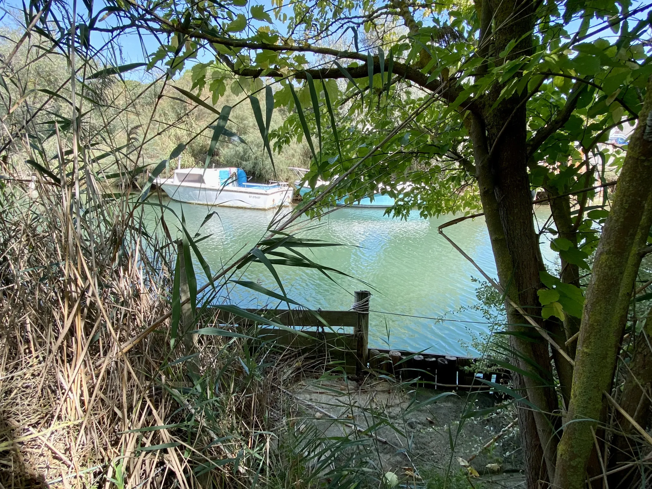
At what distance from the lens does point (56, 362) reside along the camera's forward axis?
118cm

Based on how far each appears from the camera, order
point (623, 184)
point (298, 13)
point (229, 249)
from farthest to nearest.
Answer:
point (229, 249) → point (298, 13) → point (623, 184)

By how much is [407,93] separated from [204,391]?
220 centimetres

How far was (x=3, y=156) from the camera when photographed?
4.60 ft

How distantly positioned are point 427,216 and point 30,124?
2617mm

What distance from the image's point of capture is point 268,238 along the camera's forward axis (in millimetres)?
1326

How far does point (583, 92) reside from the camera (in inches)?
54.0

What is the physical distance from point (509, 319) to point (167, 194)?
1.52m

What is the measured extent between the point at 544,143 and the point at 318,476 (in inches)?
63.2

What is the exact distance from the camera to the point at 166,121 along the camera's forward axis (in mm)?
1873

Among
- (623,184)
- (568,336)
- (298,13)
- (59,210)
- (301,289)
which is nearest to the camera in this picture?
(623,184)

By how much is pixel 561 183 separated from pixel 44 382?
1.97 meters

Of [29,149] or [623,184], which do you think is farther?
[29,149]

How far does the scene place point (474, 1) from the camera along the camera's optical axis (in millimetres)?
1956

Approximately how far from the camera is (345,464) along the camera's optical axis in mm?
1460

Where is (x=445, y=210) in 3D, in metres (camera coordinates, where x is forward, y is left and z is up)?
(3.24, -0.98, 0.28)

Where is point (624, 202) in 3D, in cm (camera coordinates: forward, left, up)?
(97, -73, 10)

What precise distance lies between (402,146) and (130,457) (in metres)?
1.77

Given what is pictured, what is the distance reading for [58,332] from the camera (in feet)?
4.00

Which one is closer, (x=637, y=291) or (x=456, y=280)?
(x=637, y=291)

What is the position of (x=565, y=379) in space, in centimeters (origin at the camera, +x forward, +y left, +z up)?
(152, -92, -52)

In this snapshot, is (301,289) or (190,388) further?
(301,289)

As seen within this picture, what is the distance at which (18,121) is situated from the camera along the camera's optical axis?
1358 millimetres
